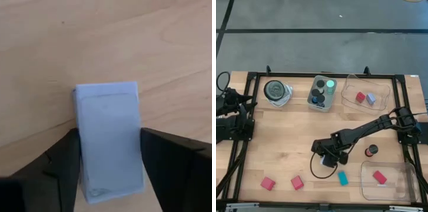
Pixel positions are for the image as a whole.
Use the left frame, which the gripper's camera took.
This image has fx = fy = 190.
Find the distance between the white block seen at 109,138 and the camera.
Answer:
about 3.9 inches
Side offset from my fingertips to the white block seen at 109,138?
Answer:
0.1 inches to the left
